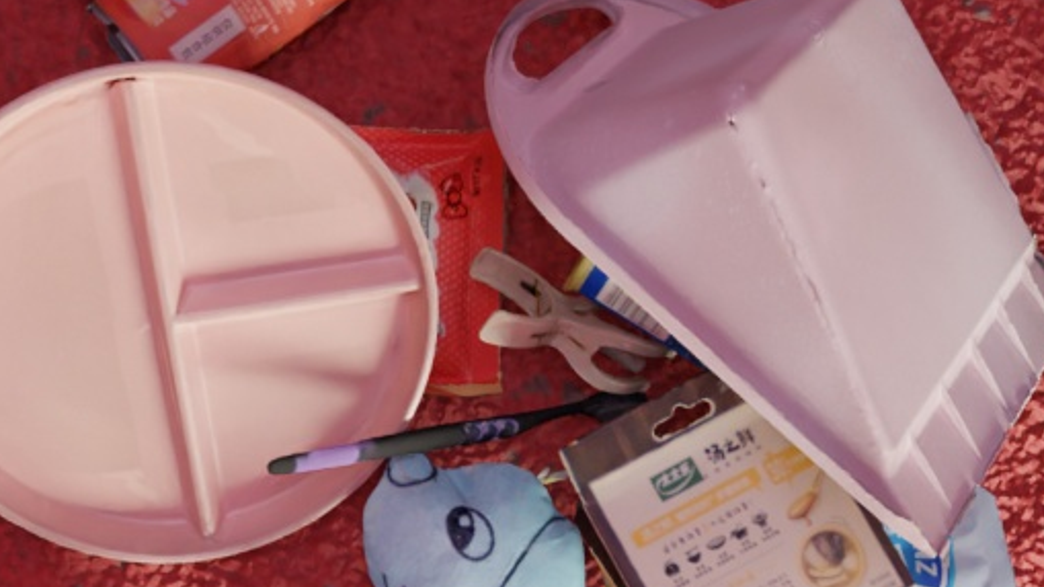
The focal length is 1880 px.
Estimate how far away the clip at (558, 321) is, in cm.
86.0
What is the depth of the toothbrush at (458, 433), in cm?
84.8
